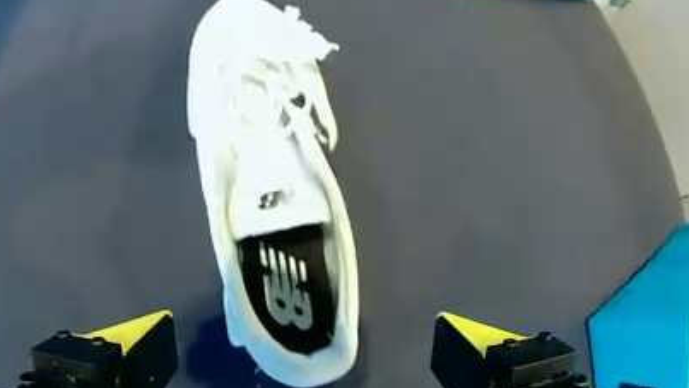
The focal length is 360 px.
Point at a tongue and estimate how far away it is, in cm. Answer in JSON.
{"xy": [276, 195], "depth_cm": 18.9}
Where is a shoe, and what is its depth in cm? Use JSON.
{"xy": [260, 122], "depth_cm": 20.8}
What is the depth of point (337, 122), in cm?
30.0
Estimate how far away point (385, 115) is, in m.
0.307
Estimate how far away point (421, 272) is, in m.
0.278
